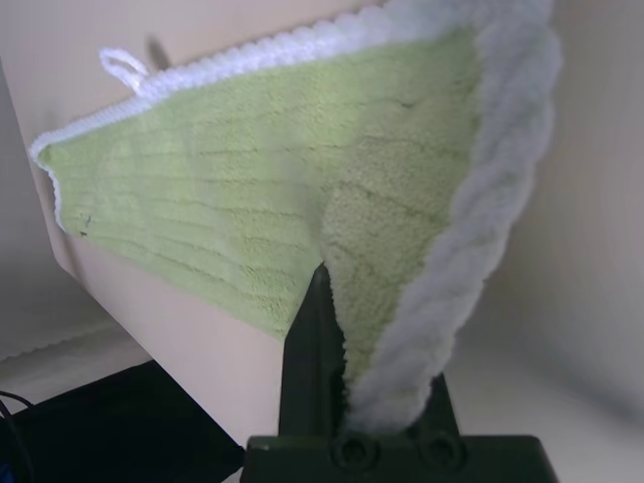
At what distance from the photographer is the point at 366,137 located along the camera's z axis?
0.115m

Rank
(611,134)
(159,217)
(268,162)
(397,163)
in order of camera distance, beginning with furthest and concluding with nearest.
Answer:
(159,217)
(268,162)
(397,163)
(611,134)

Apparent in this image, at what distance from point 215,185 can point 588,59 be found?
0.144 metres

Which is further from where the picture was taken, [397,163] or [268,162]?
[268,162]

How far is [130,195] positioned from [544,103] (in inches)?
10.26

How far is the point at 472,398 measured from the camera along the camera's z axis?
126 millimetres

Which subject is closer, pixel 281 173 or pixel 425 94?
pixel 425 94

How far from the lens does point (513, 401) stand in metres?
0.115

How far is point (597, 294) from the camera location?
0.295 feet

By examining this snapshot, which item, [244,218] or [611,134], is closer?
[611,134]

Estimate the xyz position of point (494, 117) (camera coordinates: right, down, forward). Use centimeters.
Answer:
(3.9, -2.7, 8.5)

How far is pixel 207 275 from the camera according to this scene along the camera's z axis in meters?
0.211

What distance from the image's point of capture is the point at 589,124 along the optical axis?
80 mm

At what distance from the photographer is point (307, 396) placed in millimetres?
77

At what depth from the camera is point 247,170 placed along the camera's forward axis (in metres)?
0.160

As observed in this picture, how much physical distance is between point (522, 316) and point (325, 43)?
98mm

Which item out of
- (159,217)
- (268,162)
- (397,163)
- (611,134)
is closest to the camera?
(611,134)

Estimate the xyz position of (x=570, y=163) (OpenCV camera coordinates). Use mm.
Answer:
(55, -17, 84)

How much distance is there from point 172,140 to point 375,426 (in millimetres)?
178

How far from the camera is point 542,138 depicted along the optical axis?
0.080 m

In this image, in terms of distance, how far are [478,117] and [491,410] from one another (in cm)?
8.9

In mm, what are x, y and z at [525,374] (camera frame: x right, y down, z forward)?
(59, 38, 110)
